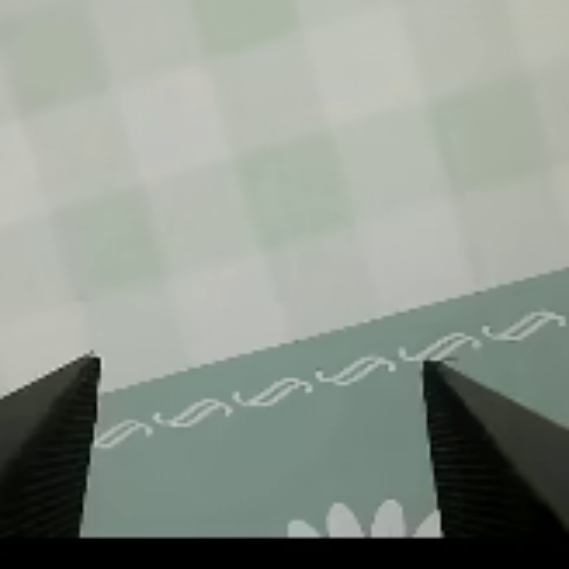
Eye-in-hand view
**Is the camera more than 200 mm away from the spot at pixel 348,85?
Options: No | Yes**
Yes

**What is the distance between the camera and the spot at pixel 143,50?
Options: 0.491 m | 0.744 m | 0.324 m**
0.324 m

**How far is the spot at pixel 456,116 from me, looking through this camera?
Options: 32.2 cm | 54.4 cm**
32.2 cm

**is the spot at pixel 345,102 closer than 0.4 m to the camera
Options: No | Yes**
Yes

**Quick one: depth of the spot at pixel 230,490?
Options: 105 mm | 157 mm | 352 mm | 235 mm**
352 mm

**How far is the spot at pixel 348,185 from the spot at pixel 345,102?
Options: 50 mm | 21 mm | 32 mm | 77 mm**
32 mm

